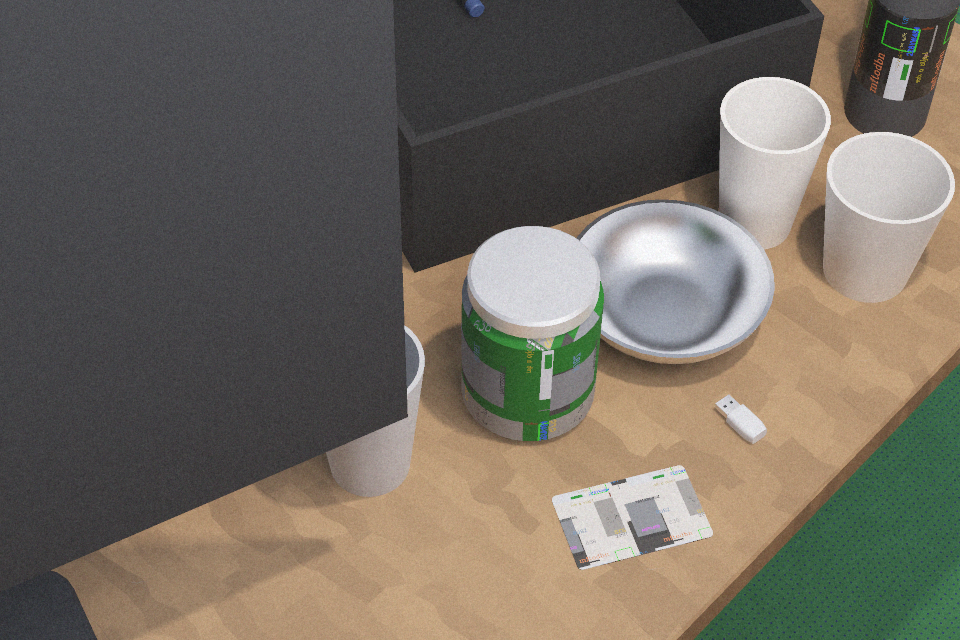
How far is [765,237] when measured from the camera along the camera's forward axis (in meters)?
1.197

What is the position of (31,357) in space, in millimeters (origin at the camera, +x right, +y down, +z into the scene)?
(-196, 16, 773)

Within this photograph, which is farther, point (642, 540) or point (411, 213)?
point (411, 213)

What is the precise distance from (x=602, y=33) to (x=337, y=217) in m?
0.582

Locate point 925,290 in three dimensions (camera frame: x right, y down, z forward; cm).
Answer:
(29.9, -2.0, 118.7)

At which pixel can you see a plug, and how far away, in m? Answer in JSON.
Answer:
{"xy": [741, 419], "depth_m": 1.105}

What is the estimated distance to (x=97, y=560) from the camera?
1048 millimetres

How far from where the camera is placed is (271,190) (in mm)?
773

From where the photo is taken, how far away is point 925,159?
1148mm

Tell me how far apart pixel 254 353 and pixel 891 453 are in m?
1.275

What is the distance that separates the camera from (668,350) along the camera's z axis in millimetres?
1147

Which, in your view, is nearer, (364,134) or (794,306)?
(364,134)

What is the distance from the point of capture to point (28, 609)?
101.5cm

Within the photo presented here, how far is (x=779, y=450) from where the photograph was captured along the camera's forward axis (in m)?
1.103

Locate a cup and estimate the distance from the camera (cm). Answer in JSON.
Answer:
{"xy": [764, 174], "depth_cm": 114.1}

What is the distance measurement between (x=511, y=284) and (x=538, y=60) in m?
0.337

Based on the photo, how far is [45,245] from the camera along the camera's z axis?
0.729 meters

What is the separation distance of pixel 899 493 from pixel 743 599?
22.8 centimetres

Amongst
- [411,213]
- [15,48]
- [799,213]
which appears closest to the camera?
[15,48]
